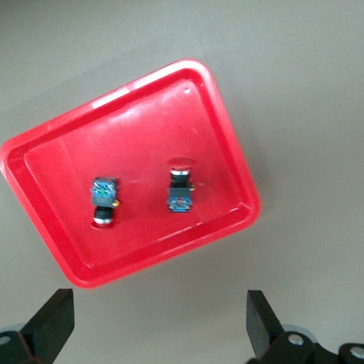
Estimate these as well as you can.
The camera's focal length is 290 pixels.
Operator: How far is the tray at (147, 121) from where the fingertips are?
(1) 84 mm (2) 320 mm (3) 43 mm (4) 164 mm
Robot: 2
